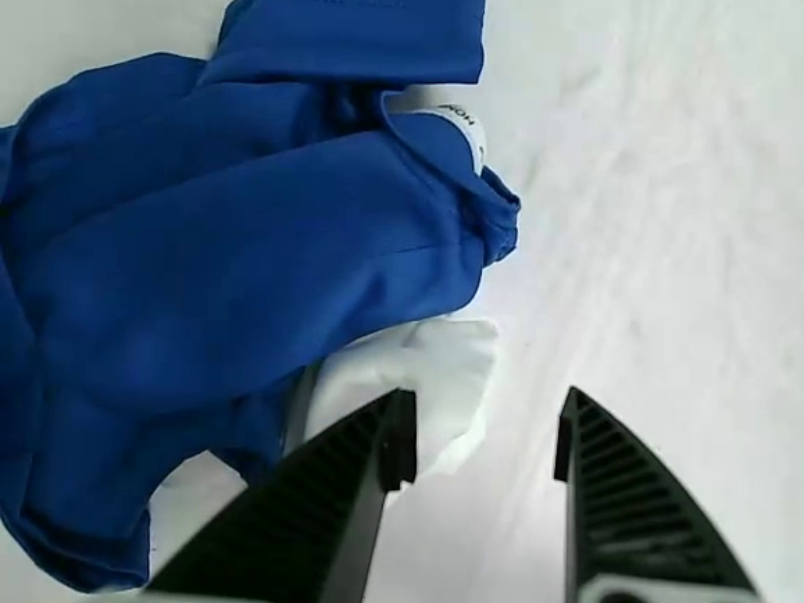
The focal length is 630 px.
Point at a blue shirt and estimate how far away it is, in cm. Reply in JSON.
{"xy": [208, 266], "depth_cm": 19.6}
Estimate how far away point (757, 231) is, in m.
0.229
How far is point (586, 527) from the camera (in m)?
0.092
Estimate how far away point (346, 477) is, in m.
0.105
